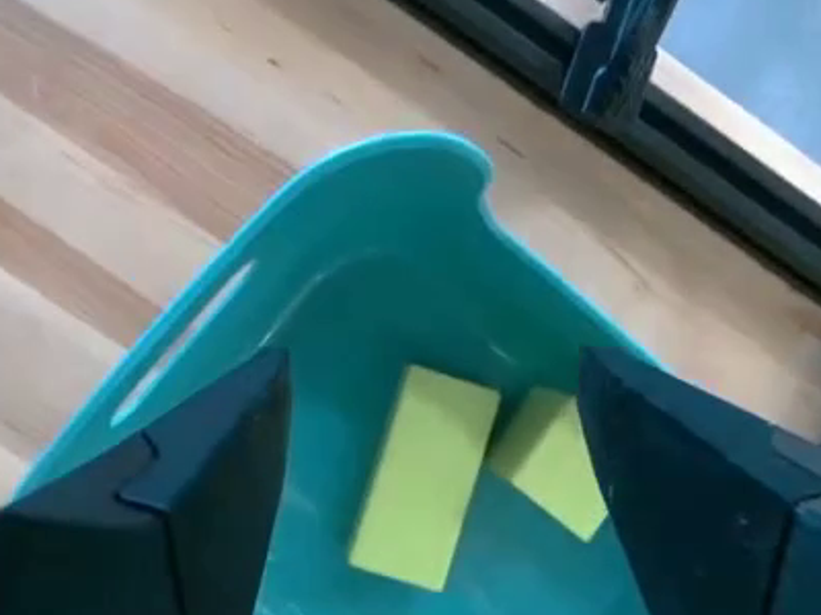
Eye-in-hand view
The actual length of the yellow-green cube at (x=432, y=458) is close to 2.4 inches.
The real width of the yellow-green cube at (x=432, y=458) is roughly 1.2 inches.
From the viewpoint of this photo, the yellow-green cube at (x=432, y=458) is 7.8 inches away.
